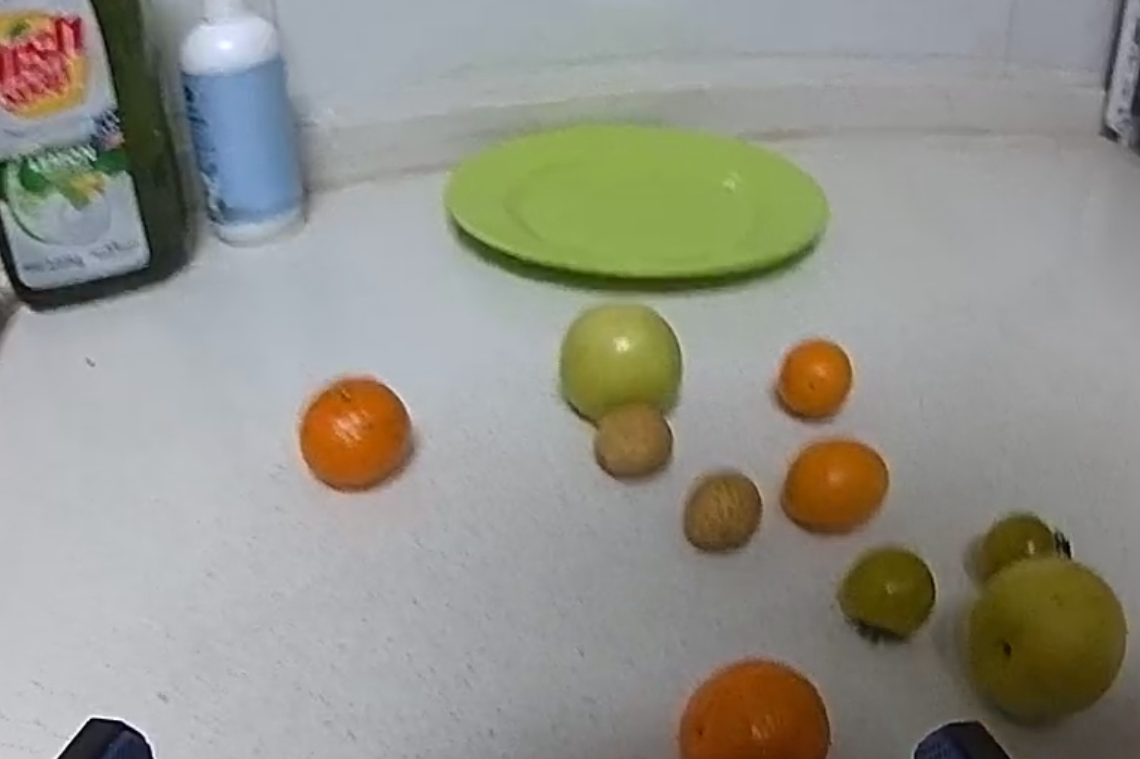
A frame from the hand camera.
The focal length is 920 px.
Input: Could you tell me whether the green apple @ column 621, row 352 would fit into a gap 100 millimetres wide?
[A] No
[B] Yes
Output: B
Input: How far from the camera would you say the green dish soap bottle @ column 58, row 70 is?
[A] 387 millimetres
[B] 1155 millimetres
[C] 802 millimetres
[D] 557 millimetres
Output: A
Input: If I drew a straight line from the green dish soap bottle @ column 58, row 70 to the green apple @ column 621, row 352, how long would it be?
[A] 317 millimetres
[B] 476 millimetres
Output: A
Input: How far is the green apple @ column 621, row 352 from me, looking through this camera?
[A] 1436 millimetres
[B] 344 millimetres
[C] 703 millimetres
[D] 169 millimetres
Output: B
